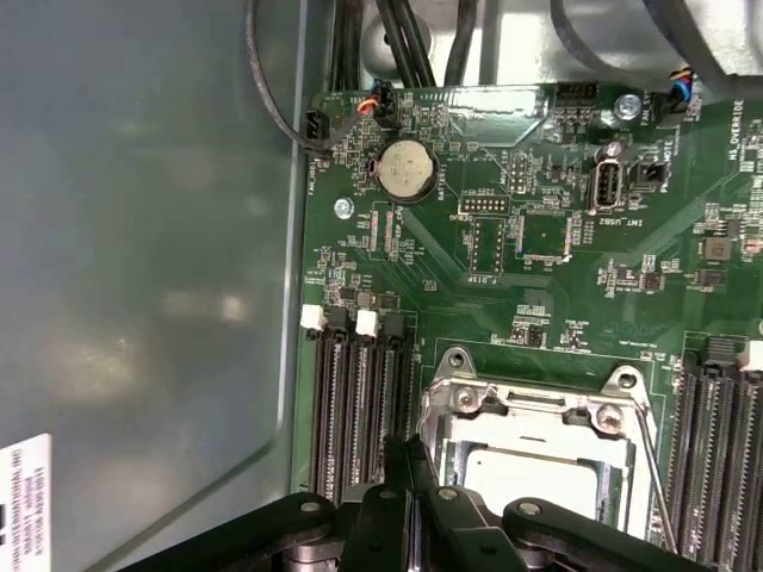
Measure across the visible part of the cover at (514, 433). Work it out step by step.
Physical span ≈ 7.4 cm
Opposite edges: (420, 419), (653, 454)
Apparent span = √((653 − 420)² + (454 − 419)²) = 236 px
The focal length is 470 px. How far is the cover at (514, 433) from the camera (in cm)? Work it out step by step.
Depth = focal length × physical span / apparent span = 470 × 7.4 / 236 = 14.7 cm
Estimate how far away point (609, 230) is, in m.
0.153
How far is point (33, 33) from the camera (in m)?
0.082
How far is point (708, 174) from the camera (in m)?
0.144
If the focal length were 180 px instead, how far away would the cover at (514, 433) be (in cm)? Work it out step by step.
Depth = focal length × physical span / apparent span = 180 × 7.4 / 236 = 5.6 cm
